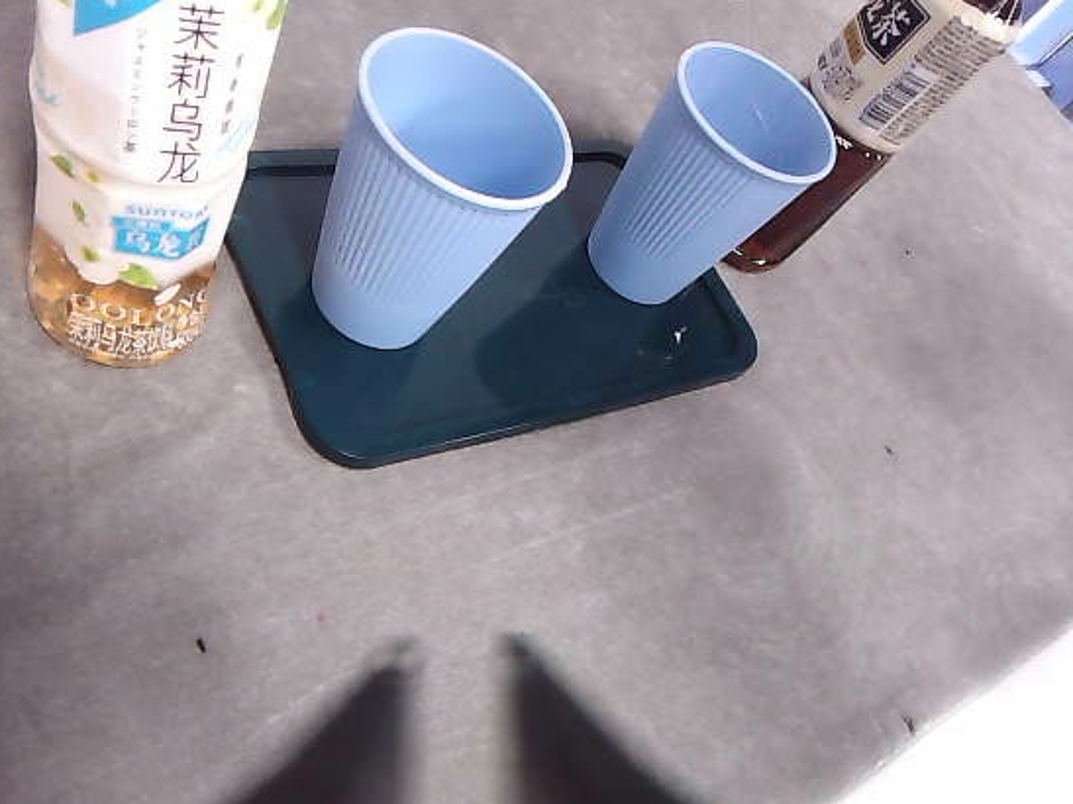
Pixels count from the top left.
The cups seen at (438, 185) — how wide is it in reality? Answer: 7.5 centimeters.
What's the physical length of the cups seen at (438, 185)? Answer: 12.2 centimeters.
Who's closer to the camera, the tray seen at (544, 350) or the cups seen at (438, 185)? Answer: The cups.
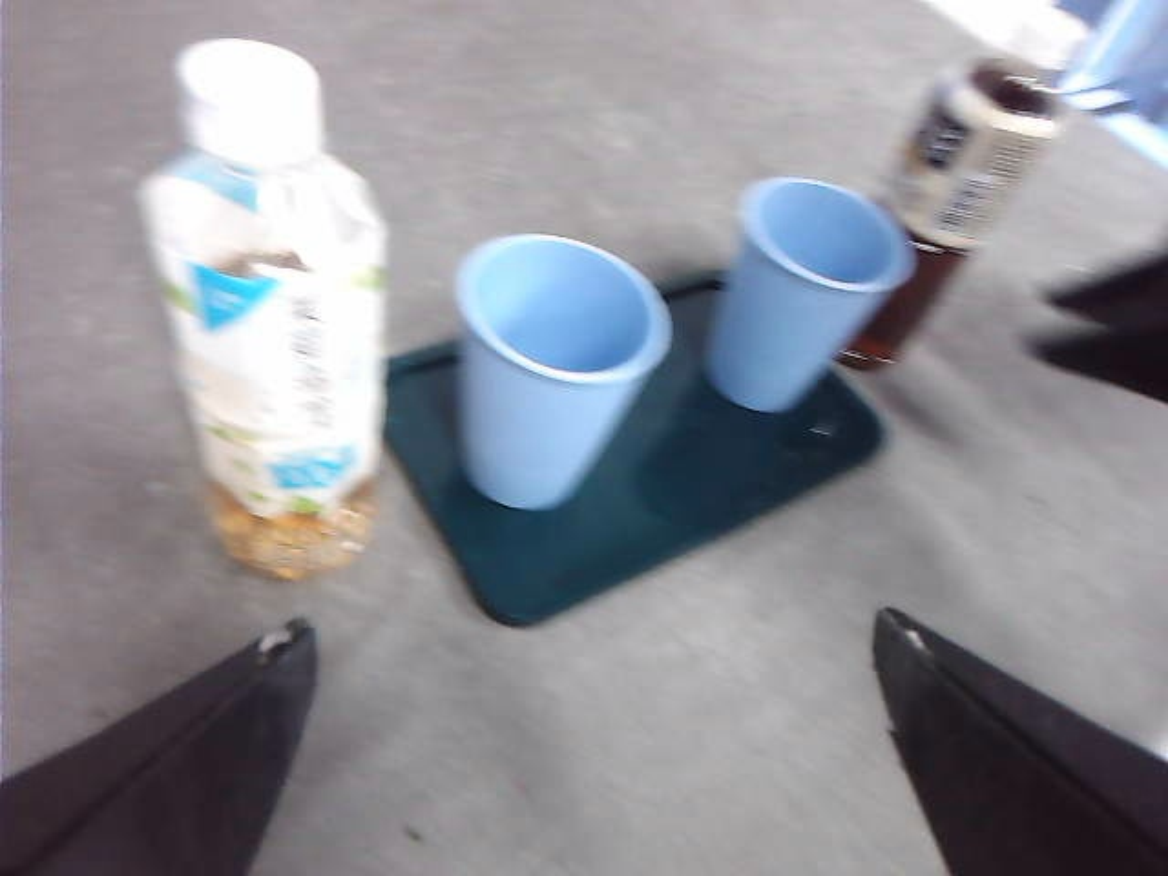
The oolong bottle seen at (276, 311) — how wide is it in reality? Answer: 6.4 centimeters.
